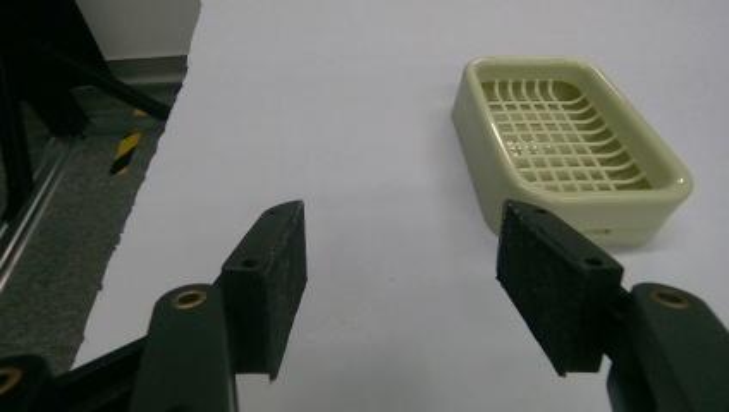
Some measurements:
**Where along the depth axis is the point at (54, 86), counting from the camera?**
42.3 inches

**Q: distance between the point at (676, 52) and the point at (523, 237)?**
13.1 inches

**Tell me the distance from the viewpoint to the point at (676, 52).**
12.0 inches

